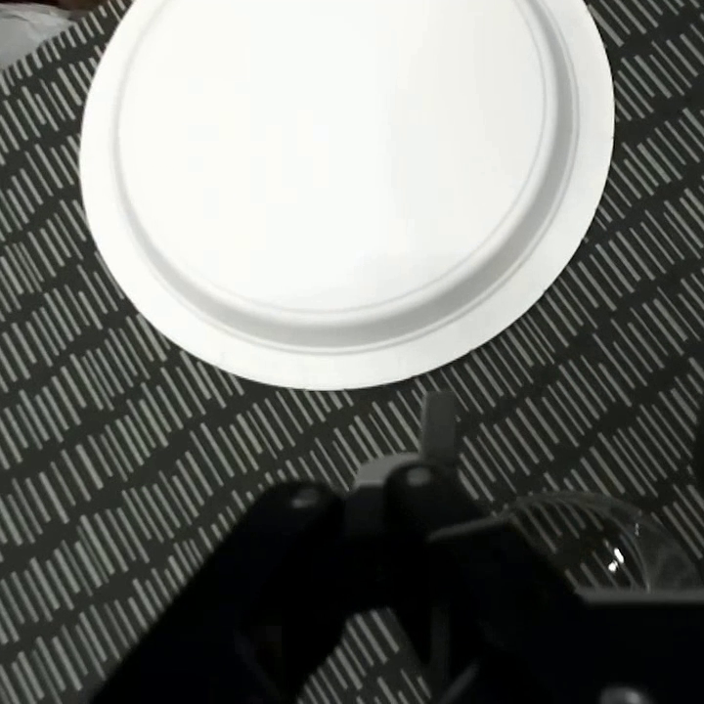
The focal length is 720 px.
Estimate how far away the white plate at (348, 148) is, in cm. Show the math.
Physical size ≈ 24.7 cm
Opposite edges: (83, 194), (600, 194)
Size in pixels = 600 - 83 = 517 px
Depth = focal length * physical size / size in pixels = 720 * 24.7 / 517 = 34.4 cm
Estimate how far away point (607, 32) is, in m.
0.339
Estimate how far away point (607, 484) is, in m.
0.304
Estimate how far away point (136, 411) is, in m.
0.332
